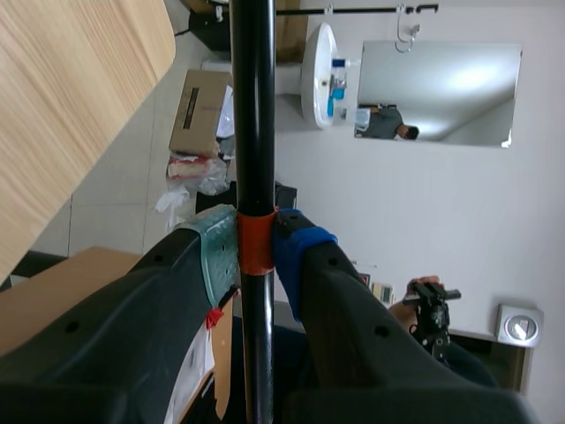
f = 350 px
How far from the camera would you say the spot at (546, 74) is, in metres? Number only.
1.953
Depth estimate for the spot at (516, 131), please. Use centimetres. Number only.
200.6
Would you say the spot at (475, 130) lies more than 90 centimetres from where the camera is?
yes
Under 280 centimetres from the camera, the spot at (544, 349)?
yes
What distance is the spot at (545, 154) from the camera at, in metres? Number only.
1.980
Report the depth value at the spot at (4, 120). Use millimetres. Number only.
266
